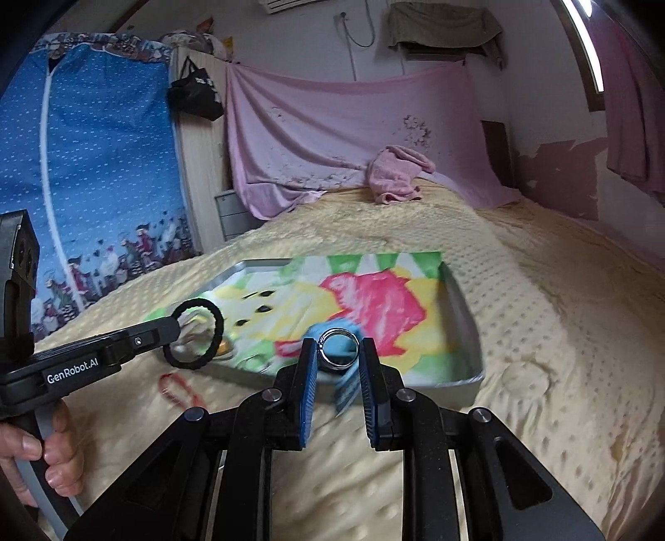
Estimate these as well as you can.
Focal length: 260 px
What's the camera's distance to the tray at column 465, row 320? about 0.236 meters
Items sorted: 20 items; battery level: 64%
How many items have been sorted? 20 items
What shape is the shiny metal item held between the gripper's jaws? A round ring
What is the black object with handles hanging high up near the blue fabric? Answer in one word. Bag
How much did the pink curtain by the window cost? I can't tell its price from the photo.
